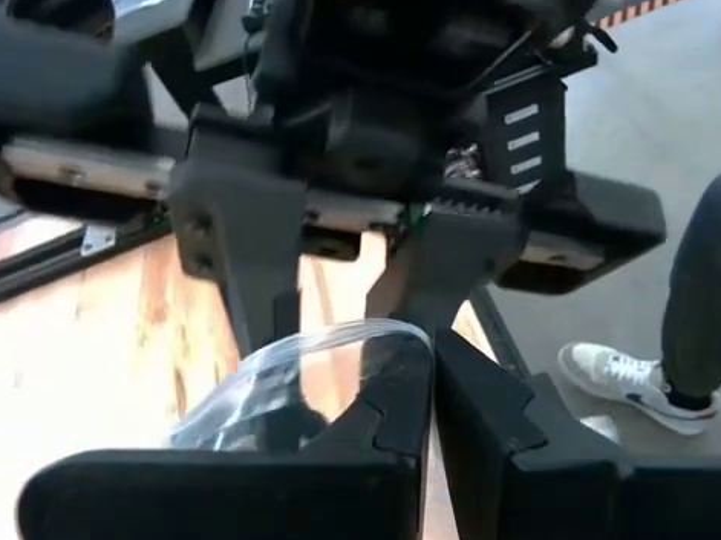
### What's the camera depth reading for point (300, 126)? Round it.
5 in.

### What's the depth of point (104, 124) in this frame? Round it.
5 in.

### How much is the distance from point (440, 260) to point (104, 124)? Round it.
4 in.

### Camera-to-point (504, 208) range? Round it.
6 in.

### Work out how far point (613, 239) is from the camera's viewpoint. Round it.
6 in.

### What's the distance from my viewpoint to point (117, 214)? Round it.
6 in.

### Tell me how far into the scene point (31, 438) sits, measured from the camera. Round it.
21 in.

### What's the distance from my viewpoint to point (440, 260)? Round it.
5 in.

